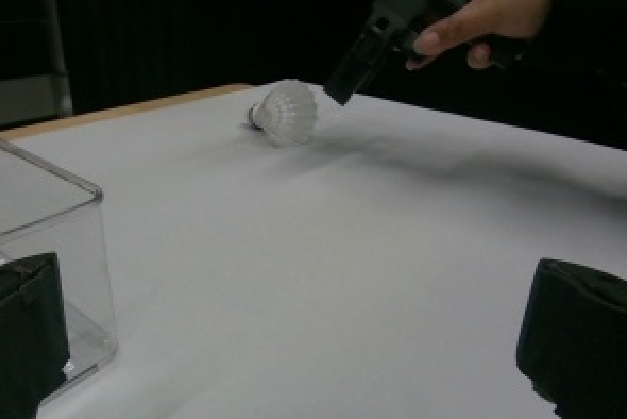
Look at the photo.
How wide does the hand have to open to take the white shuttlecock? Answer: about 5.9 centimetres
